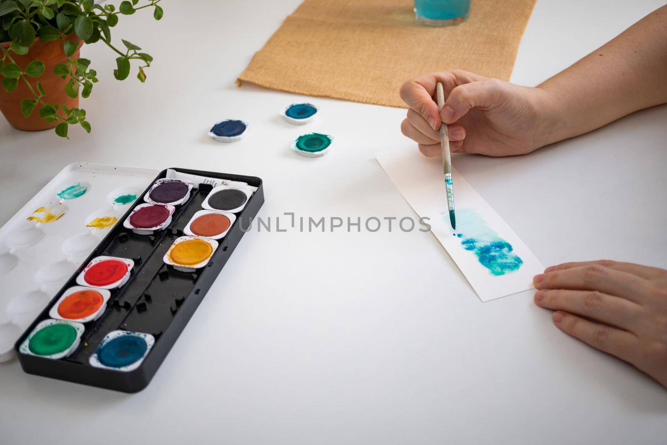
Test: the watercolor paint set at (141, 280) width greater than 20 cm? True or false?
false
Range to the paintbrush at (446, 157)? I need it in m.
I'd estimate 0.448 m.
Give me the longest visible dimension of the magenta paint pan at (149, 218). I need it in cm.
It's 3.0 cm long.
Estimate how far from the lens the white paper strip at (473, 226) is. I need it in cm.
43.2 cm.
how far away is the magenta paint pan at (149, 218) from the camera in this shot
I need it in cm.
42.6 cm, roughly.
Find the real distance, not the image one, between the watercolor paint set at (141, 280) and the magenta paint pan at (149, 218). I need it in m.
~0.042 m
